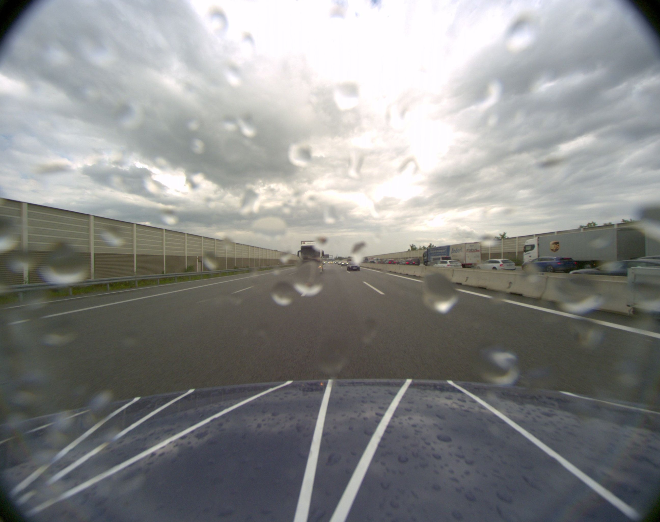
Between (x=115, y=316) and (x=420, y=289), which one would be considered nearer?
(x=115, y=316)

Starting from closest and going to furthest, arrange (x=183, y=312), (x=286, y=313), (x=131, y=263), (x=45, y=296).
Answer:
(x=286, y=313)
(x=183, y=312)
(x=45, y=296)
(x=131, y=263)

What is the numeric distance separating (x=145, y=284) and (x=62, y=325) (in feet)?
50.7

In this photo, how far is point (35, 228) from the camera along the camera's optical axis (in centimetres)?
1505

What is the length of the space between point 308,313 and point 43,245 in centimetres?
2042

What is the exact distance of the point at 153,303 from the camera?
10020 millimetres

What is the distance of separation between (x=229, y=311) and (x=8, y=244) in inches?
669

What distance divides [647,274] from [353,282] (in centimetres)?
1444

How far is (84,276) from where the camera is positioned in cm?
1784

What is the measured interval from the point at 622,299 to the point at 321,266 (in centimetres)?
2431

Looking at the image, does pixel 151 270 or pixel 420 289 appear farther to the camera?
pixel 151 270

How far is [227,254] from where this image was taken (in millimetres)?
42663

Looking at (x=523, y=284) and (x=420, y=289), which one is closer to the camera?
(x=523, y=284)

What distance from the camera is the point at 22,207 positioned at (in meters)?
14.4

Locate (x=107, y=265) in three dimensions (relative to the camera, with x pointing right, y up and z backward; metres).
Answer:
(-19.03, -0.18, -19.70)

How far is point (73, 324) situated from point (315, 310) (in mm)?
7025

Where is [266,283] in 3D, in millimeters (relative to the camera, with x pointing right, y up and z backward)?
(-4936, -1506, -17764)

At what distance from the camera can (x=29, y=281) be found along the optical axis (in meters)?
14.7

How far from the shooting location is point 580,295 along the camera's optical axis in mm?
2897

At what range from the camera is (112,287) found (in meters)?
18.9

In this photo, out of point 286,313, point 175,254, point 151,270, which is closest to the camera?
point 286,313

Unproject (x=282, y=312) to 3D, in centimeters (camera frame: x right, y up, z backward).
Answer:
(-159, -159, -750)

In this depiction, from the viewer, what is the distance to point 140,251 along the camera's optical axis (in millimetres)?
23394
